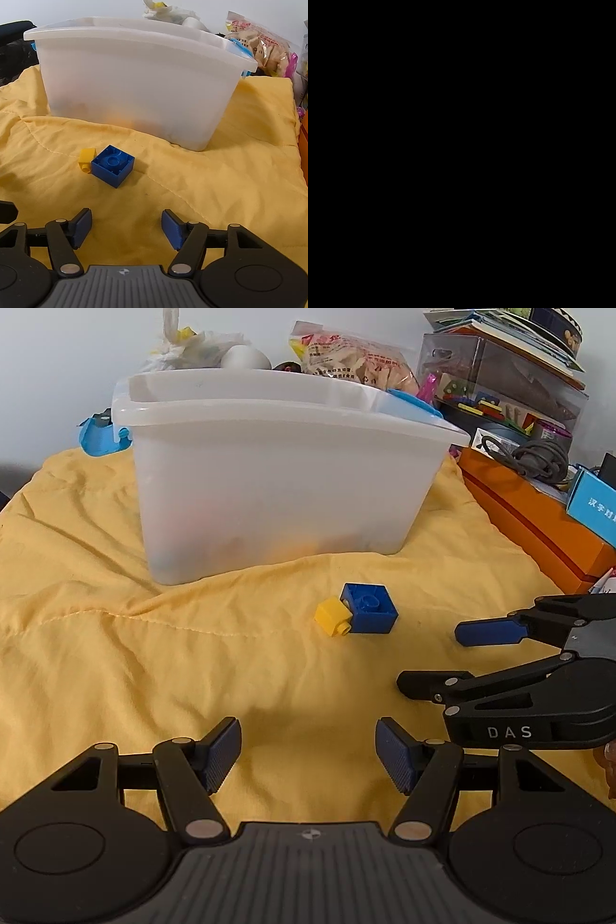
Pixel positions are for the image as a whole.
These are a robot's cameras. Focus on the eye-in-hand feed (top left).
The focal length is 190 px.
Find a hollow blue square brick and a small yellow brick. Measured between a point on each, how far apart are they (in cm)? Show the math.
Hollow blue square brick: pixel (113, 166), depth: about 17.0 cm
Small yellow brick: pixel (86, 158), depth: about 17.9 cm
Gap across the image: about 2.8 cm
Depth gap = 17.9 - 17.0 = 0.9 cm
Distance = sqrt(gap across the image^2 + depth gap^2) = sqrt(2.8^2 + 0.9^2) = 2.9 cm
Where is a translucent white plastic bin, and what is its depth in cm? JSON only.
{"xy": [137, 82], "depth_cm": 18.1}
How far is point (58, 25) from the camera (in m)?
0.200
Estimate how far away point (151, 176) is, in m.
0.186
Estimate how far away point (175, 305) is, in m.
0.040
